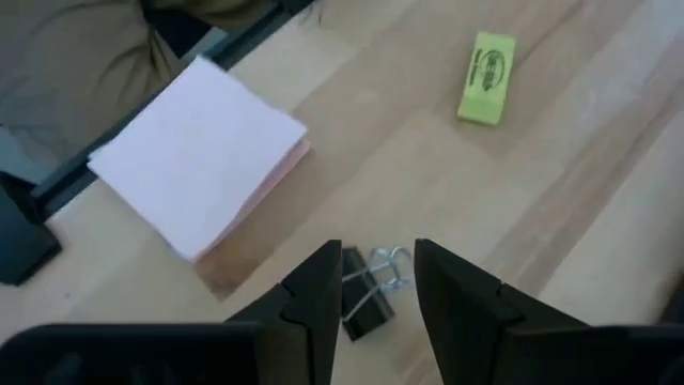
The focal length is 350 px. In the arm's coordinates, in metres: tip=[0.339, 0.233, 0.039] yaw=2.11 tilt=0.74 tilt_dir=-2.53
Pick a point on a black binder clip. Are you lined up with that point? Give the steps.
Black binder clip: pixel (363, 302)
Spot straight below the gripper: (374, 273)
Gap right in the picture ≈ -0.004 m
Gap up in the picture ≈ -0.011 m
Picture right, in the arm's axes = (cos(yaw), sin(yaw)) = (cos(2.11), sin(2.11)) = (-0.513, 0.858)
Picture up, in the arm's axes = (-sin(yaw), cos(yaw)) = (-0.858, -0.513)
Move = gap right * picture right + gap up * picture up = -0.004 * (-0.513, 0.858) + (-0.011) * (-0.858, -0.513) = (0.011, 0.002) m
Target = tip + move = (0.339, 0.233) + (0.011, 0.002) = (0.350, 0.235) m
Distance to move = sqrt(0.011^2 + 0.002^2) = 0.011 m
Lined up (within 0.02 m)? 0.011 < 0.02, so yes
